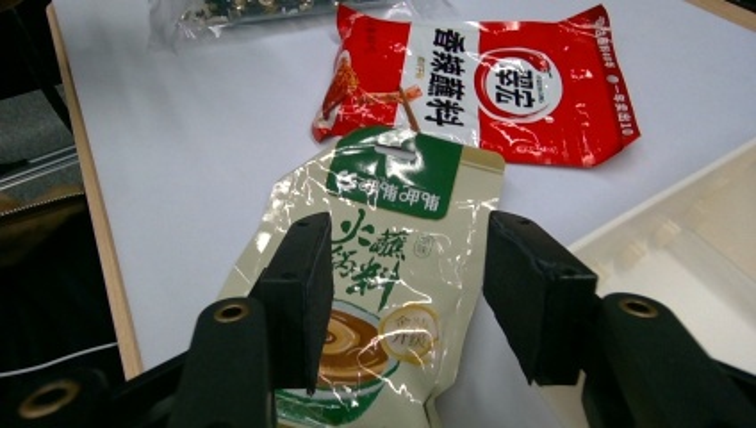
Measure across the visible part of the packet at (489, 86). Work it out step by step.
True size ≈ 20.8 cm
Opposite edges: (328, 88), (624, 86)
Size in pixels = √((624 − 328)² + (88 − 86)²) = 296 px
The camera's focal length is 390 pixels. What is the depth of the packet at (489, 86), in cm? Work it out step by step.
Distance from the camera = focal length × true size ÷ size in pixels = 390 × 20.8 ÷ 296 = 27.4 cm
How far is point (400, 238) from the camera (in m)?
0.212
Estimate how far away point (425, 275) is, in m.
0.203
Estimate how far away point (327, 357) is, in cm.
16.5
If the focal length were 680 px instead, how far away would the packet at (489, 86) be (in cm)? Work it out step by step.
Distance from the camera = focal length × true size ÷ size in pixels = 680 × 20.8 ÷ 296 = 47.8 cm
